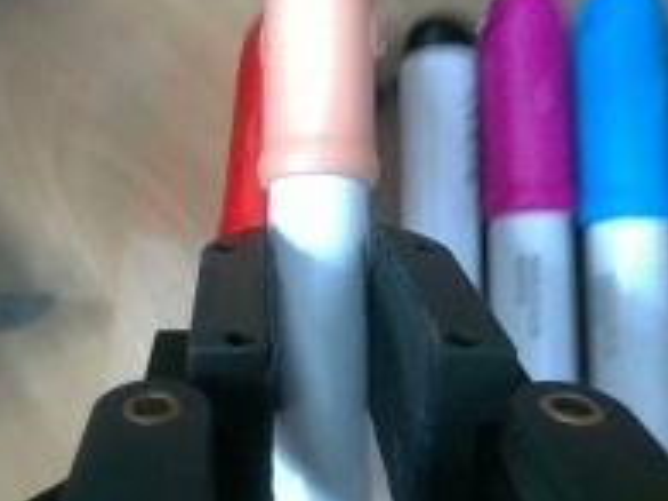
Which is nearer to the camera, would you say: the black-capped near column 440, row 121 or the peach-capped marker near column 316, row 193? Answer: the peach-capped marker
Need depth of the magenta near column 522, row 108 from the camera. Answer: 14.6 cm
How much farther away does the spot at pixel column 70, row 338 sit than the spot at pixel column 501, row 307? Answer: 4.3 cm
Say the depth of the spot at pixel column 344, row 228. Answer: 10.0 cm
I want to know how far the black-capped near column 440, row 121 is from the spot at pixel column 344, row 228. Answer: 6.2 cm
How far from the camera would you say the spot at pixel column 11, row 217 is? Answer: 19.5 cm
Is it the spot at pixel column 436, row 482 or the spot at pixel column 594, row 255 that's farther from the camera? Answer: the spot at pixel column 594, row 255
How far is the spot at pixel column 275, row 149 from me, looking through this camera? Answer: 10.1 cm
